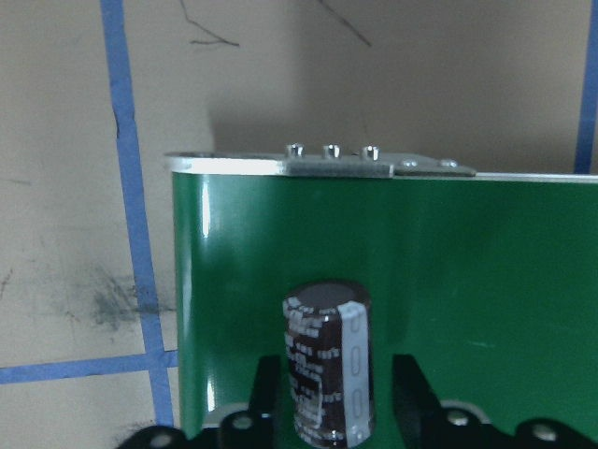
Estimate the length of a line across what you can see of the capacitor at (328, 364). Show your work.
True span ≈ 2.8 cm
Endpoints: (289, 365), (370, 363)
Span in the image = √((370 - 289)² + (365 - 363)²) = 81 px
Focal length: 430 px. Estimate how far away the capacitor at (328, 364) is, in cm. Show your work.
Distance = focal length · true span / span in the image = 430 · 2.8 / 81 = 14.9 cm
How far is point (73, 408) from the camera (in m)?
0.24
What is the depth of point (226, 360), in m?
0.17
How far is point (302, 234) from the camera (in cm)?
16.2
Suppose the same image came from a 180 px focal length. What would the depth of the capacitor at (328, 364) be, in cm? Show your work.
Distance = focal length · true span / span in the image = 180 · 2.8 / 81 = 6.2 cm
